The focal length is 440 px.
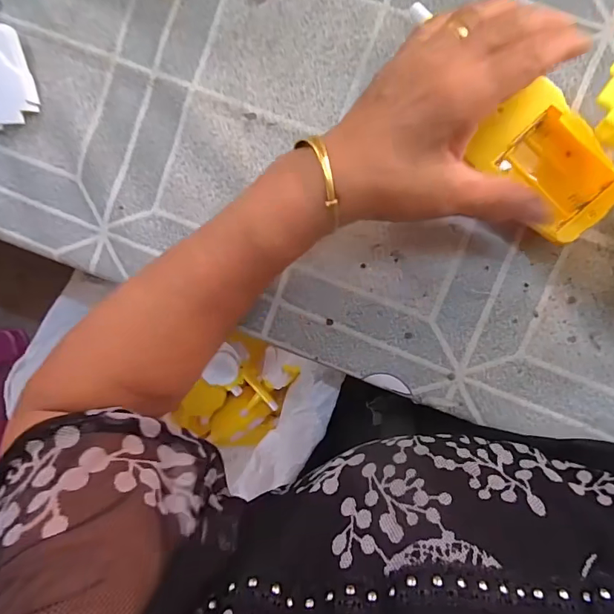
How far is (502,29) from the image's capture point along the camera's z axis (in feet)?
0.685

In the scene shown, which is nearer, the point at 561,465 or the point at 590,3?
the point at 561,465

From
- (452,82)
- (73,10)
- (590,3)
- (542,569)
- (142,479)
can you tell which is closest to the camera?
(542,569)

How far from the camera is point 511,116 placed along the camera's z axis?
0.800 feet

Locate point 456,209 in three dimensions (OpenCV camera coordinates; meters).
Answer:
(0.078, -0.050, 0.222)

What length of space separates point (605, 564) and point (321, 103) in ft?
0.959

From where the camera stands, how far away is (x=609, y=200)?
0.797 ft

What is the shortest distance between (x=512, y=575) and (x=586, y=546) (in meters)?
0.037

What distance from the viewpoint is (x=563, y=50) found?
204mm

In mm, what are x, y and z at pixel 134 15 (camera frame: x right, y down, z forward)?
(-114, -196, 306)

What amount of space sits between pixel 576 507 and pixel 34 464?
25.5 centimetres

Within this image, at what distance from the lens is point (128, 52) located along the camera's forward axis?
31.0 centimetres

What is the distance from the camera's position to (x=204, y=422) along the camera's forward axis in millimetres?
646

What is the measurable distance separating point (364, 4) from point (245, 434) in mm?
542

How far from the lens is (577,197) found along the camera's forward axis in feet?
0.832

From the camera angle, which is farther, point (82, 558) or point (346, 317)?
point (346, 317)

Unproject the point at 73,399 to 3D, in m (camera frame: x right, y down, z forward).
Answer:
(-0.125, 0.050, 0.245)

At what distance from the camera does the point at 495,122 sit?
0.809ft

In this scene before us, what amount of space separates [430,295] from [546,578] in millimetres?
171

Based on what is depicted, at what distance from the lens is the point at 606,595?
16.0 cm

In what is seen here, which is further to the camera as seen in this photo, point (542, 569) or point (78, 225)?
point (78, 225)

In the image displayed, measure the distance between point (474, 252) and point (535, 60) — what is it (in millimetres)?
118

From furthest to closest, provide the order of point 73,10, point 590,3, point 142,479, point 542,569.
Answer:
point 73,10 → point 590,3 → point 142,479 → point 542,569
